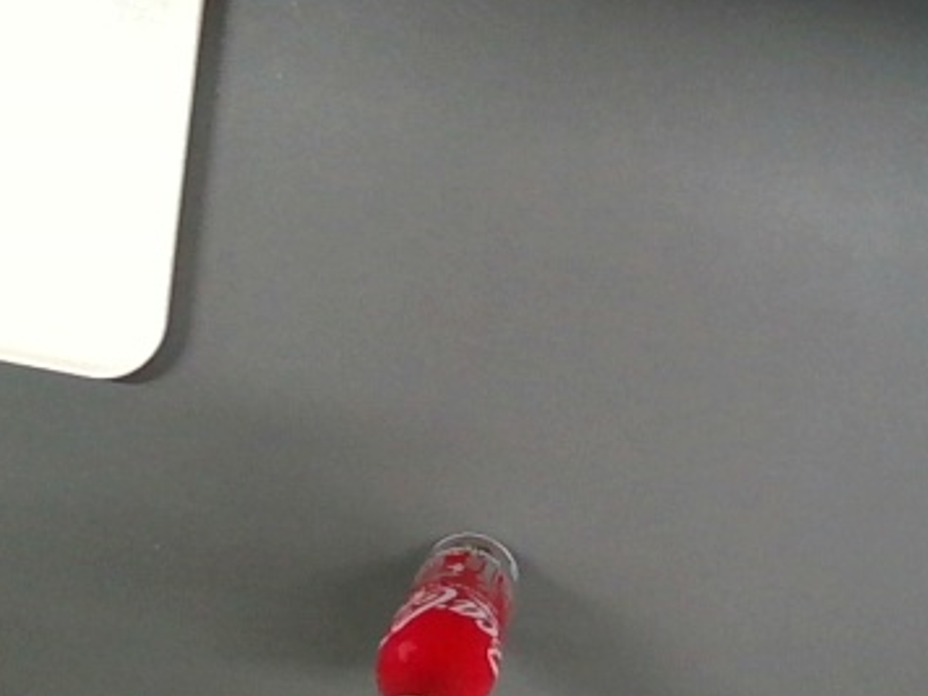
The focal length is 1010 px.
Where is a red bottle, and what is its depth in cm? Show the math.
Pixel: (441, 647)
Opposite edges: (385, 636), (492, 689)
Size in the image = √((492 − 385)² + (689 − 636)²) = 119 px
Physical size ≈ 5.1 cm
Depth = focal length × physical size ÷ size in the image = 1010 × 5.1 ÷ 119 = 43.3 cm
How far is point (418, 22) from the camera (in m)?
0.496
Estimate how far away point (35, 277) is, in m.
0.519
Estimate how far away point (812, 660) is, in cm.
54.9
